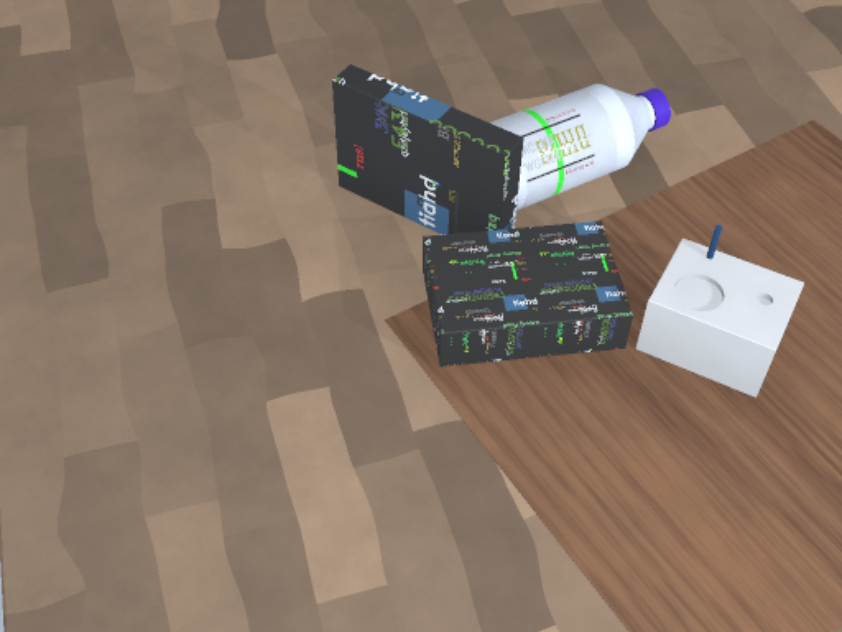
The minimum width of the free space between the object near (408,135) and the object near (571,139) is 5 millimetres.
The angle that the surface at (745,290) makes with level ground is 0 degrees.
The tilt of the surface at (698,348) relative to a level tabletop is 90 degrees.
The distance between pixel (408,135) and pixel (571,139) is 117 millimetres.
